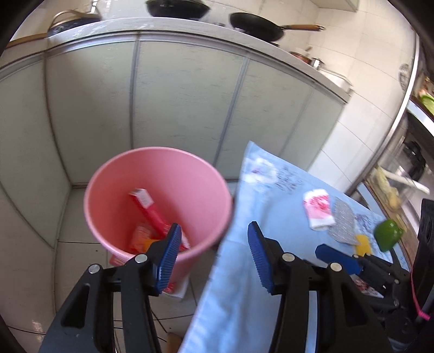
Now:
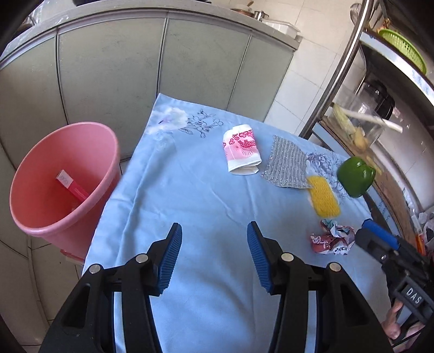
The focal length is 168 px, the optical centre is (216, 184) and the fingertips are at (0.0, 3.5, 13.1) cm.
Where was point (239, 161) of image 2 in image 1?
[318, 220]
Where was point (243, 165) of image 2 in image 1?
[321, 224]
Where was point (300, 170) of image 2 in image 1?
[351, 229]
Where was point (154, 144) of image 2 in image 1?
[257, 195]
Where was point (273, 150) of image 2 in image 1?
[335, 211]
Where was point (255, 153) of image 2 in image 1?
[329, 215]
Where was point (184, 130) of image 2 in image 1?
[277, 185]
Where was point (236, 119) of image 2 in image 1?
[310, 179]
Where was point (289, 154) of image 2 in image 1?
[345, 215]
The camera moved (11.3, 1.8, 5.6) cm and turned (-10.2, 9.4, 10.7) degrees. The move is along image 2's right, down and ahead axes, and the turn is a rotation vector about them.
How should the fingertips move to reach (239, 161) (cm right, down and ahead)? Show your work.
Same point in image 1: (318, 220)
Lens distortion: too large to triangulate
Estimated depth ≈ 23.0 cm
Right of the camera = (x − centre x) × depth / focal length = (239 − 216) × 23.0 / 168 = 3.1 cm
Down from the camera = (y − centre y) × depth / focal length = (161 − 184) × 23.0 / 168 = -3.1 cm
Offset = (right, down, depth) − fingertips = (3.1, -3.1, 23.0) − (0.0, 3.5, 13.1) = (3.1, -6.6, 9.9) cm
Would closing now pinch that exact spot? no
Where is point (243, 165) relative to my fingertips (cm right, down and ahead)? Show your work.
Same point in image 1: (321, 224)
Lens distortion: too large to triangulate
Estimated depth ≈ 22.4 cm
Right of the camera = (x − centre x) × depth / focal length = (243 − 216) × 22.4 / 168 = 3.6 cm
Down from the camera = (y − centre y) × depth / focal length = (165 − 184) × 22.4 / 168 = -2.5 cm
Offset = (right, down, depth) − fingertips = (3.6, -2.5, 22.4) − (0.0, 3.5, 13.1) = (3.6, -6.0, 9.3) cm
Would closing now pinch that exact spot? no
